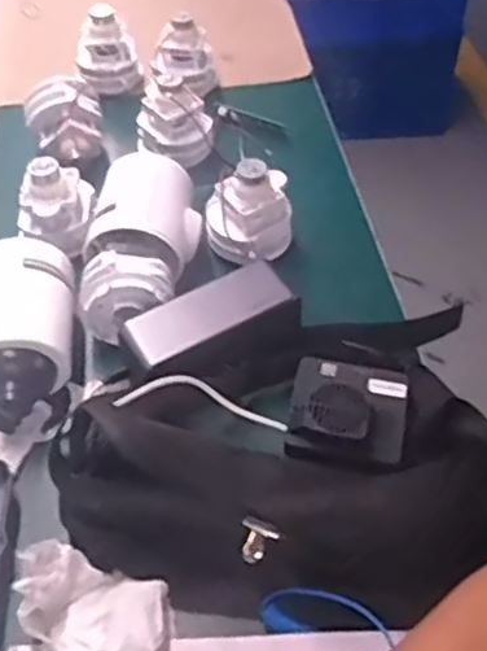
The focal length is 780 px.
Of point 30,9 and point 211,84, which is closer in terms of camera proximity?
point 211,84

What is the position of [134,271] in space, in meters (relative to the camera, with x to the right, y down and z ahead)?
(-0.084, -0.042, 0.597)

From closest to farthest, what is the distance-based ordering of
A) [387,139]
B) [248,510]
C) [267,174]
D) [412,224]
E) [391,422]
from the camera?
[248,510], [391,422], [267,174], [412,224], [387,139]

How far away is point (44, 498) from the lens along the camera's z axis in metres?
0.562

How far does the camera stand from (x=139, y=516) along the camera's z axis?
490mm

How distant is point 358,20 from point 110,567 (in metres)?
1.598

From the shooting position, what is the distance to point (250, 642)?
479 mm

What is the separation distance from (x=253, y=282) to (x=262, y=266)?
0.018 meters

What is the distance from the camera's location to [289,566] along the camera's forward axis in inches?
18.54

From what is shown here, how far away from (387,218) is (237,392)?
1311mm

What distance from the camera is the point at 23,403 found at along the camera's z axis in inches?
21.85

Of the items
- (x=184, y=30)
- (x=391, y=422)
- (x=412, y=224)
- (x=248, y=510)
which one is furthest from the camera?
(x=412, y=224)

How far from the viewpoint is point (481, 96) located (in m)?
2.037

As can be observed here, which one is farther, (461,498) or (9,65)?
(9,65)

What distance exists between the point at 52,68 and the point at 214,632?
0.637 m

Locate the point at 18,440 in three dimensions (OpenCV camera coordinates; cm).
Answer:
(-15.8, 7.9, 56.8)

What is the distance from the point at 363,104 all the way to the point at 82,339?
1.664m

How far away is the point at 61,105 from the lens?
0.725m

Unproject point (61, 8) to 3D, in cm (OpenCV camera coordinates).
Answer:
(-23.3, -40.3, 95.3)

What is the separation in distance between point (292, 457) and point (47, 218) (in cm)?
28.9

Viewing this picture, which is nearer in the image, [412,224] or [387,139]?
[412,224]

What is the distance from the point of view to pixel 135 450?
484mm

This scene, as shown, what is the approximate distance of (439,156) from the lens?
6.493 ft
